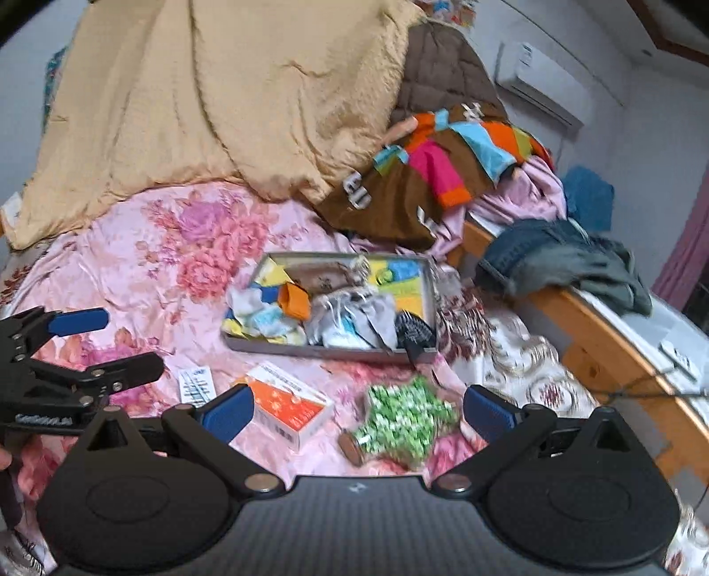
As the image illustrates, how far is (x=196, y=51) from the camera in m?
0.690

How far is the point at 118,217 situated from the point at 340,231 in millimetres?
579

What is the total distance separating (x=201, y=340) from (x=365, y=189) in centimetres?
53.6

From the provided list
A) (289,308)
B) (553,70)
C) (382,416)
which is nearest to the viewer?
(382,416)

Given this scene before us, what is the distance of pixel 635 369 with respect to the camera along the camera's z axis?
36.0 centimetres

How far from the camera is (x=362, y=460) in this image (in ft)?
1.247

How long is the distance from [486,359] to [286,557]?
0.505 meters

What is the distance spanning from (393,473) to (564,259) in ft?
1.454

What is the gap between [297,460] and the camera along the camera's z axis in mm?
376

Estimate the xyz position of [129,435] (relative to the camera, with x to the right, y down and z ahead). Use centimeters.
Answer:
(-5.6, 3.1, 6.2)

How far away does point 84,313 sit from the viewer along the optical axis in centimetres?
20.0

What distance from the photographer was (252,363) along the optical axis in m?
0.508

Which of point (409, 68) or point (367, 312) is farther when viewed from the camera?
point (409, 68)

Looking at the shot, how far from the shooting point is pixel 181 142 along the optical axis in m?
0.719

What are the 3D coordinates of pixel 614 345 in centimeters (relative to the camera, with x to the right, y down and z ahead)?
(40.1, 5.9, 39.9)

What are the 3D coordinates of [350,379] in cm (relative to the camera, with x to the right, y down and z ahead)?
(-1.3, 11.1, 50.5)

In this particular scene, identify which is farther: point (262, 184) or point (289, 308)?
point (262, 184)

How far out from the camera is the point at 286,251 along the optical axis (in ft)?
2.326

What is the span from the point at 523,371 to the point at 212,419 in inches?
18.60

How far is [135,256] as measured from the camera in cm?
60.9

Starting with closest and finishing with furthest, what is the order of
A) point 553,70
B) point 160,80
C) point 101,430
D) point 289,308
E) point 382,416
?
point 101,430
point 382,416
point 289,308
point 160,80
point 553,70

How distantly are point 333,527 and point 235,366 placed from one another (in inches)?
19.24

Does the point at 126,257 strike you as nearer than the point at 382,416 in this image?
No
